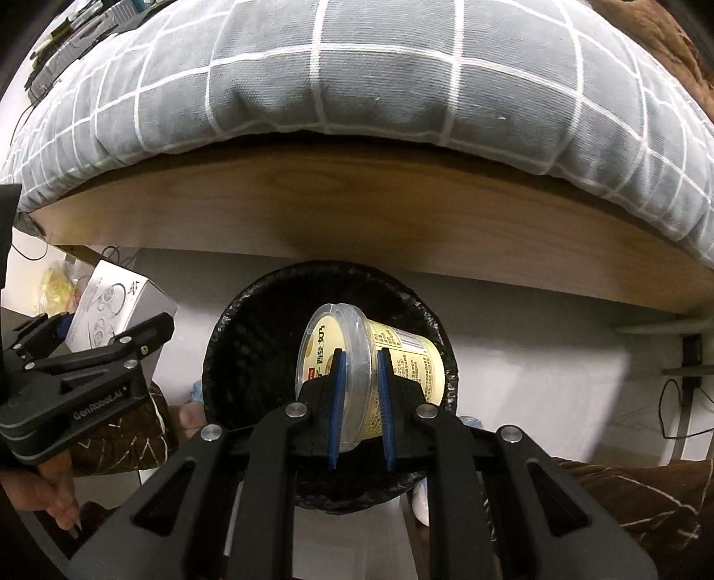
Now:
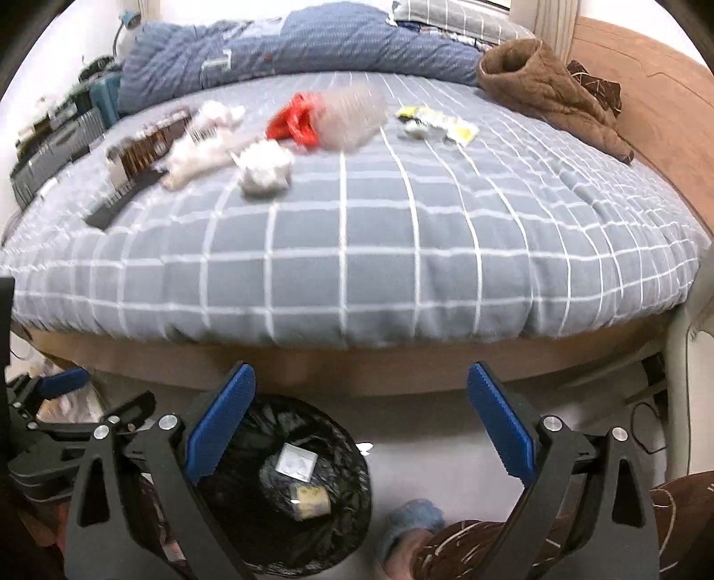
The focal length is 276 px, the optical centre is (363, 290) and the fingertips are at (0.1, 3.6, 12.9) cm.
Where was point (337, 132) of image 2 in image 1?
out of view
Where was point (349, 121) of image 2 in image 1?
out of view
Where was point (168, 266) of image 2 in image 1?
[244, 5]
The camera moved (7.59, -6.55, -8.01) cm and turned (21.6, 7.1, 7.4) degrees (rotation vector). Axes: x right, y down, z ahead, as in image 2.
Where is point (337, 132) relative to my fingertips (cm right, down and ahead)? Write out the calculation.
In image 1: out of view, so can't triangulate
Estimated depth ≈ 24.0 cm
Right of the camera ≈ -2.6 cm
Down from the camera ≈ -15.7 cm
From the fingertips = (right, down, depth) − fingertips = (-2.6, -15.7, 24.0) − (0.1, 3.6, 12.9) = (-2.7, -19.3, 11.1) cm
Between the fingers? no
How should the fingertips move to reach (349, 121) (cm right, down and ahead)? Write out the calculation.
In image 1: out of view, so can't triangulate
Estimated depth ≈ 24.2 cm
Right of the camera ≈ -1.4 cm
Down from the camera ≈ -17.3 cm
From the fingertips = (right, down, depth) − fingertips = (-1.4, -17.3, 24.2) − (0.1, 3.6, 12.9) = (-1.5, -20.9, 11.3) cm
Between the fingers? no
